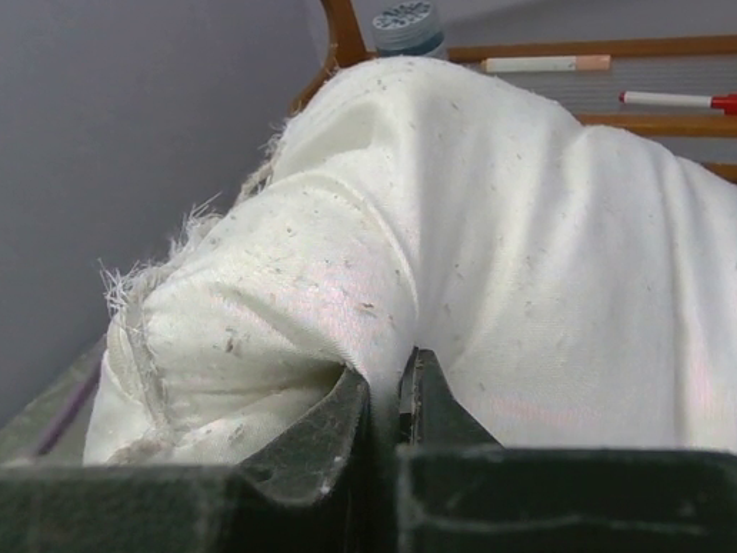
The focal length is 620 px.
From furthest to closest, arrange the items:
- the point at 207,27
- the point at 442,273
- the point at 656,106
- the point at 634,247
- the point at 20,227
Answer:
the point at 207,27 → the point at 20,227 → the point at 656,106 → the point at 634,247 → the point at 442,273

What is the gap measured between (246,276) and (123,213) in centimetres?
65.0

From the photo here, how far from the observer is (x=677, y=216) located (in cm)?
20.4

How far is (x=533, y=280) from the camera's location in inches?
6.53

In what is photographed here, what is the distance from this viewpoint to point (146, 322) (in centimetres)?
14.4

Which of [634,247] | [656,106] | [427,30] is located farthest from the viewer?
[427,30]

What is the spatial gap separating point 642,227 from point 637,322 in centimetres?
3.6

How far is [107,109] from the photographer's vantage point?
0.70 meters

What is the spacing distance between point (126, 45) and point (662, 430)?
0.70 metres

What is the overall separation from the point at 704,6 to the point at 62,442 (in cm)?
73.6

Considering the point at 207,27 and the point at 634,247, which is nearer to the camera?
the point at 634,247

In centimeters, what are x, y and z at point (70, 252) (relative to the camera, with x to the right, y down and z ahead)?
(-31.9, -2.6, 69.9)

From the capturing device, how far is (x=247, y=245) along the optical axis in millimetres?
150

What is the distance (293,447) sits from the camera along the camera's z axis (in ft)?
0.29

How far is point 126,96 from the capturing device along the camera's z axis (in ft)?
2.33

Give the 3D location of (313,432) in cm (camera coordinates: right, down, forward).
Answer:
(-0.8, 2.4, 9.5)

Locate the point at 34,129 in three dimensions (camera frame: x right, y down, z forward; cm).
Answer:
(-32.9, -14.5, 64.7)

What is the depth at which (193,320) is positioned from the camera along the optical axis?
13.8 centimetres

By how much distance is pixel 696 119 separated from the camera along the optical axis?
0.44 m

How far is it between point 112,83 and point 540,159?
623 millimetres

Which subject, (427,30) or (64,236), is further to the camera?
(64,236)

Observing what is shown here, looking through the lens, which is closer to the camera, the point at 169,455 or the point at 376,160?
the point at 169,455

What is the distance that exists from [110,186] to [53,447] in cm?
28.3
